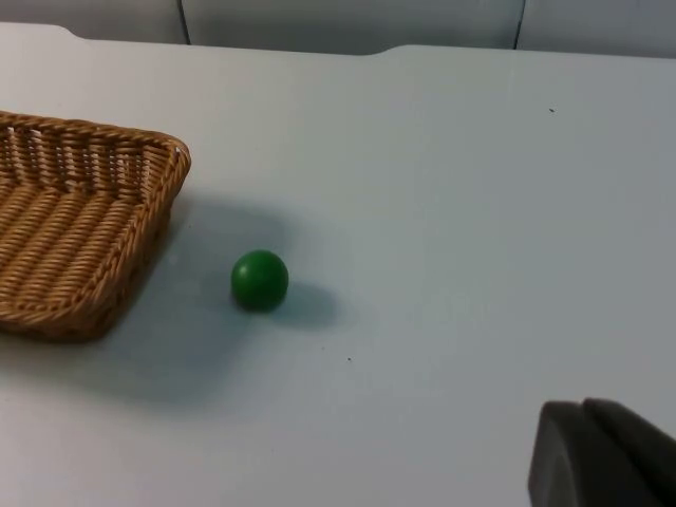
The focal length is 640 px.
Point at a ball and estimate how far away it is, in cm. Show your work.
Pixel: (260, 281)
Edge pixels: (259, 249), (259, 312)
Span in pixels = 312 - 249 = 63 px
Physical span ≈ 4.7 cm
Distance from the camera = focal length × physical span / span in pixels = 640 × 4.7 / 63 = 47.7 cm
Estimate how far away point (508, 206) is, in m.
0.573
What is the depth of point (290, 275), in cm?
52.1
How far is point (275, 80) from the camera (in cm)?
71.5
